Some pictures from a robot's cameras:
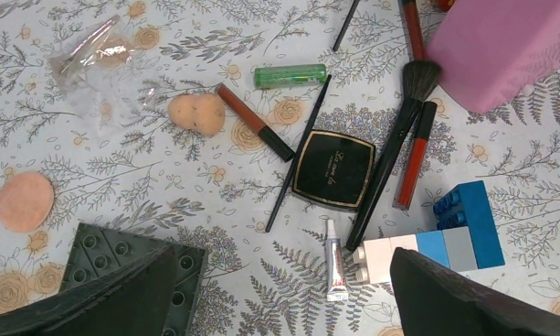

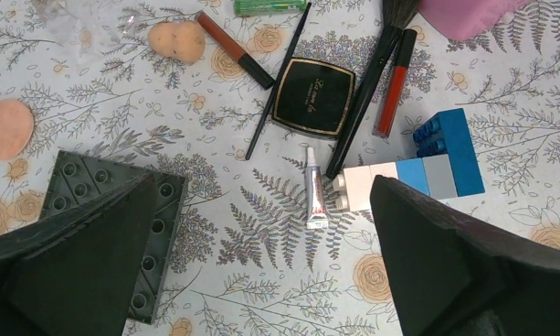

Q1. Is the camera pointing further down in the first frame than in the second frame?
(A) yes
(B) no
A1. (B) no

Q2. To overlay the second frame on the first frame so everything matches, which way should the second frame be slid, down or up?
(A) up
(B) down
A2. (B) down

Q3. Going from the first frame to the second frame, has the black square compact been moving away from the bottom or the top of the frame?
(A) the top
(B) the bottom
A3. (B) the bottom

